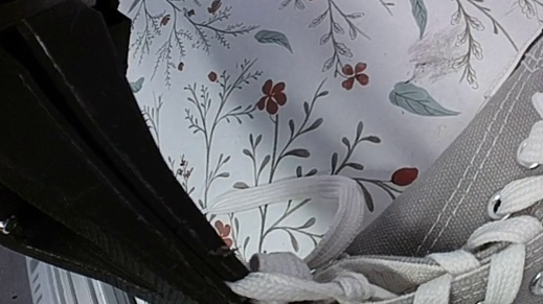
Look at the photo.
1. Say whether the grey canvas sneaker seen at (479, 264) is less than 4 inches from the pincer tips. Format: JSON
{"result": true}
